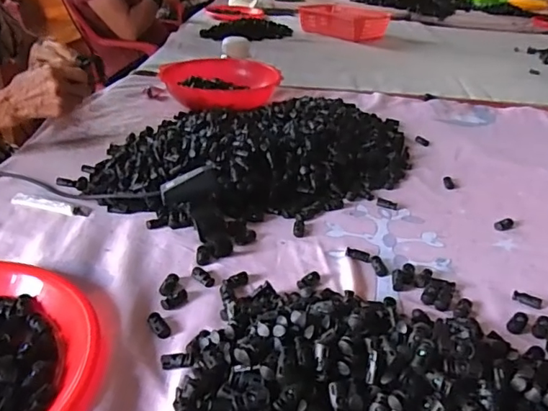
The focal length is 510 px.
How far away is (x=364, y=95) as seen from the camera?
3.527 feet

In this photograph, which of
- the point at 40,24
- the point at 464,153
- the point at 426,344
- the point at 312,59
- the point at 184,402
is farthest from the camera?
the point at 40,24

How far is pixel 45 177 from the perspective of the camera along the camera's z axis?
69.1 centimetres

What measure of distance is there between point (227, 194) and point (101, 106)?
45.2 centimetres

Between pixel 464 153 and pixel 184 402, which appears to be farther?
pixel 464 153

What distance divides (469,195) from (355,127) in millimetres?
204

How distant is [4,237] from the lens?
57.1 cm

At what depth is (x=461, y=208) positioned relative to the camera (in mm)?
707

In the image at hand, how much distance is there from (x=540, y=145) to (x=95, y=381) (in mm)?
827

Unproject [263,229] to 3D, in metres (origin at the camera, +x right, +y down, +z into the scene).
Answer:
(-0.014, 0.030, 0.623)

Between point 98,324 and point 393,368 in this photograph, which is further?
point 98,324

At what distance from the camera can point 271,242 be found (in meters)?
0.603

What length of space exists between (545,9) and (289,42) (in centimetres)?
139.5

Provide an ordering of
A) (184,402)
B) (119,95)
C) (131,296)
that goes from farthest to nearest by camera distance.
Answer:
(119,95) > (131,296) > (184,402)

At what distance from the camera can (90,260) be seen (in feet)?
1.773

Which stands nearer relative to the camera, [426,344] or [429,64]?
[426,344]

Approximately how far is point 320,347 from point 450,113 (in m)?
0.754

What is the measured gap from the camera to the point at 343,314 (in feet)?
1.447

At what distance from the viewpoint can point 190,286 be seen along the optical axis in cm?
52.0

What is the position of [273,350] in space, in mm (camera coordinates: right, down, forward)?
(-1, 114, 404)

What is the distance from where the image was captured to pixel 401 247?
613 millimetres

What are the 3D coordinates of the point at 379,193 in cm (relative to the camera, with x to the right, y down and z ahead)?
(14.8, -1.8, 72.6)

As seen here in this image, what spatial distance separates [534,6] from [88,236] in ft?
7.571
